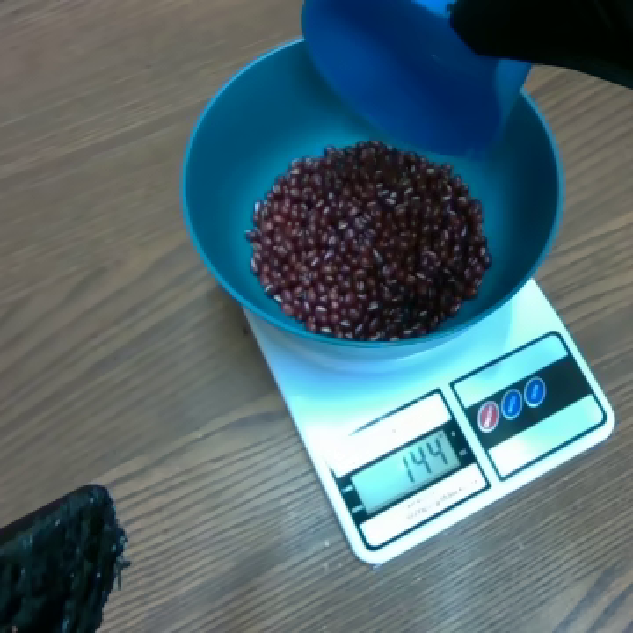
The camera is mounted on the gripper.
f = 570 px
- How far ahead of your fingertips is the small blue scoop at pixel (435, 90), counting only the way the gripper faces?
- Approx. 16.4 centimeters.
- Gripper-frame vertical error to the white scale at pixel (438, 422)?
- Shift 10.3 centimeters down.
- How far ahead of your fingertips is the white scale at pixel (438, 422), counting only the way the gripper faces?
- Approx. 16.6 centimeters.
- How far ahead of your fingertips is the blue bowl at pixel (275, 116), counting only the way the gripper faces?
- Approx. 23.7 centimeters.
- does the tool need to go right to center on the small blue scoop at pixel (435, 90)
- yes
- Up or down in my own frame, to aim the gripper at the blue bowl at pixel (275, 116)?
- You'd move up.
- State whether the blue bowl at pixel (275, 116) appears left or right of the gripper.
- Pretty sure it's left.
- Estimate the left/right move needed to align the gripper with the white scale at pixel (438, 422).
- Looks like 2.0 centimeters right.
